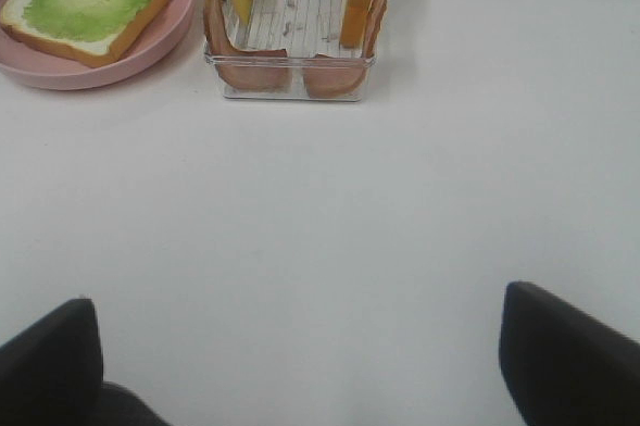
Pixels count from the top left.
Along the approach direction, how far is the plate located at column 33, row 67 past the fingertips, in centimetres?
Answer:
About 37.9 cm.
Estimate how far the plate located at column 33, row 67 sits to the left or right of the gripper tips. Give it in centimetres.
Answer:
21.5 cm left.
